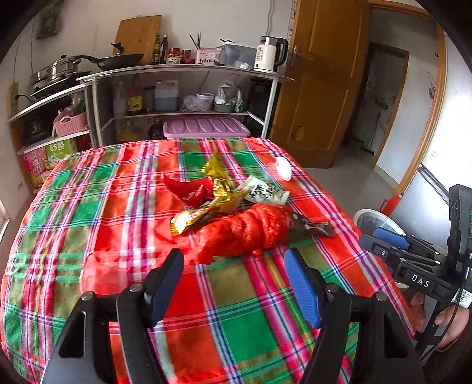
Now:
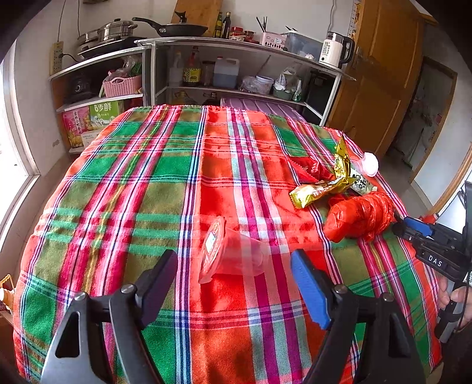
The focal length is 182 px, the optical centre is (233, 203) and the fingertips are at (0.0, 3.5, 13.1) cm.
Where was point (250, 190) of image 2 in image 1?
[135, 224]
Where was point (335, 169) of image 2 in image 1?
[215, 189]
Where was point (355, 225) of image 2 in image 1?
[222, 247]
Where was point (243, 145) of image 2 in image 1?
[142, 180]
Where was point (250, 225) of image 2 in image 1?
[128, 255]
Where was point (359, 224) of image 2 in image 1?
[229, 245]
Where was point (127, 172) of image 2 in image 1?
[57, 220]
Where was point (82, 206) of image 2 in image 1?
[30, 251]
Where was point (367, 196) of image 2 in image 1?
[246, 211]
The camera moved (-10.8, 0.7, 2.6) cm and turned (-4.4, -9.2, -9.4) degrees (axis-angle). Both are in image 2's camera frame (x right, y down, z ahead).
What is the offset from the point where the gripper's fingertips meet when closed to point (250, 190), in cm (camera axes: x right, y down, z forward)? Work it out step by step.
Same point in image 1: (135, 224)
Lens distortion: too large to triangulate
Depth ≈ 19.5 cm
Right of the camera = (x − centre x) × depth ÷ focal length = (250 − 233) × 19.5 ÷ 182 = 1.8 cm
Down from the camera = (y − centre y) × depth ÷ focal length = (190 − 203) × 19.5 ÷ 182 = -1.4 cm
From the fingertips = (right, down, depth) − fingertips = (1.8, -1.4, 19.5) − (0.0, 3.5, 13.1) = (1.8, -4.9, 6.4) cm
Between the fingers? no
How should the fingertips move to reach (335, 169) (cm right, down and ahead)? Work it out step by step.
Same point in image 1: (215, 189)
Lens distortion: too large to triangulate
Depth ≈ 19.5 cm
Right of the camera ≈ 12.5 cm
Down from the camera ≈ -4.1 cm
From the fingertips = (right, down, depth) − fingertips = (12.5, -4.1, 19.5) − (0.0, 3.5, 13.1) = (12.5, -7.6, 6.4) cm
Between the fingers? no
